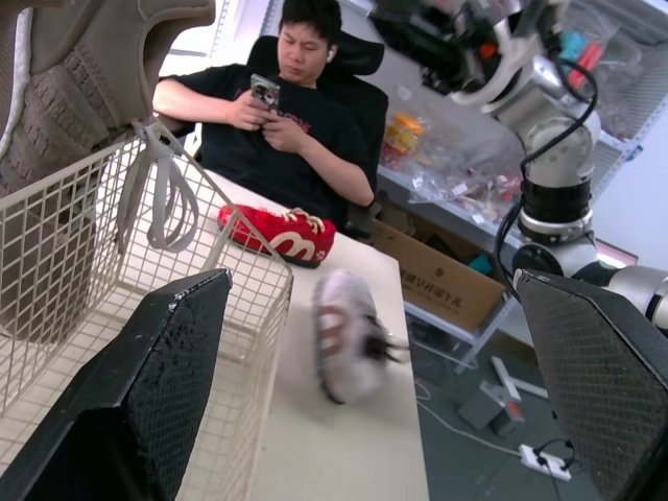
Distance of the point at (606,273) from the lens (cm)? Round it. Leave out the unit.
38
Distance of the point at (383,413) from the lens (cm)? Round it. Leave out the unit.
42
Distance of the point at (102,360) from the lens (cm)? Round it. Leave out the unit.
6
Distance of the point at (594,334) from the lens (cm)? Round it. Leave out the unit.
7
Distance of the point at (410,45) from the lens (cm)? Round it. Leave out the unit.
32
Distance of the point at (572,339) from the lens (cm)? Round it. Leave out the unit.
8
